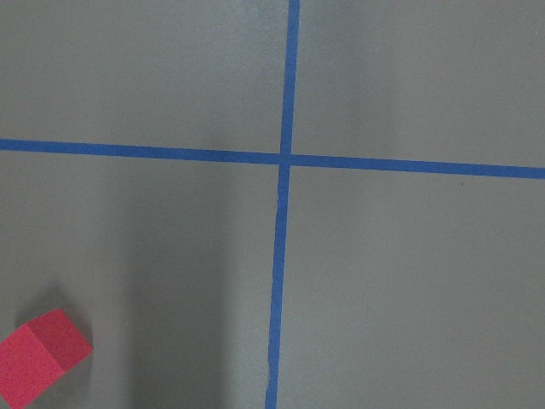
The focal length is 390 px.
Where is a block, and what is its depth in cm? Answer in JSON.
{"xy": [46, 347], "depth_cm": 29.7}
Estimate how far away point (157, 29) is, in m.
0.351
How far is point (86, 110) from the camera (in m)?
0.350
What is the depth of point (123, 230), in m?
0.349
